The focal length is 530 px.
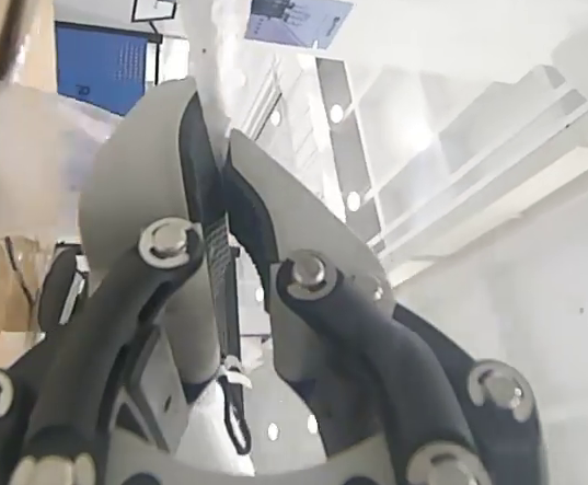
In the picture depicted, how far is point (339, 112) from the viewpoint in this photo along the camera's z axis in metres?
5.295

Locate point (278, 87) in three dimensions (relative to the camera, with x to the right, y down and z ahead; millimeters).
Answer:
(-154, -1618, 5367)

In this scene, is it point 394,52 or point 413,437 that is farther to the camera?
point 394,52

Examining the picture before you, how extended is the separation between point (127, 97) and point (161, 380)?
12.662 ft

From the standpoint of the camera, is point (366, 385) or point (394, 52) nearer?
point (366, 385)

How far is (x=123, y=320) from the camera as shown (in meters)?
0.082

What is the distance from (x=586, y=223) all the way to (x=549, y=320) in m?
1.181

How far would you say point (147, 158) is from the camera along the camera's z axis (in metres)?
0.110

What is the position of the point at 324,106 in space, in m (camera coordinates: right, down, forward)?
(0.318, -1.360, 5.222)

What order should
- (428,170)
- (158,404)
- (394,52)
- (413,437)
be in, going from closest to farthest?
(413,437) < (158,404) < (394,52) < (428,170)

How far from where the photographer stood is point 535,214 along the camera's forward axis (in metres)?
5.794

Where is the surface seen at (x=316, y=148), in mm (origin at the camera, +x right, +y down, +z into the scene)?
(242, -968, 5429)

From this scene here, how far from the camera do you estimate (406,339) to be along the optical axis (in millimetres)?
82

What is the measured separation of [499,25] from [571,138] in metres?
1.655

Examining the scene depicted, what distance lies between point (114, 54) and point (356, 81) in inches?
97.51

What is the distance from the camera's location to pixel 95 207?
106 mm

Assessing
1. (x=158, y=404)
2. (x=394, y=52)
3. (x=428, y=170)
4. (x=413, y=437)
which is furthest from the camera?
(x=428, y=170)

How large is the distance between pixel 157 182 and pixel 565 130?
6146 mm

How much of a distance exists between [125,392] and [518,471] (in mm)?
52

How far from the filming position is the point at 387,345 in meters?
0.080

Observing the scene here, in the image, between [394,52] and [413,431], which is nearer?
[413,431]

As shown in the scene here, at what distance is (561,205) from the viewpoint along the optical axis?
231.05 inches

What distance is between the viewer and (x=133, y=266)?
0.090m
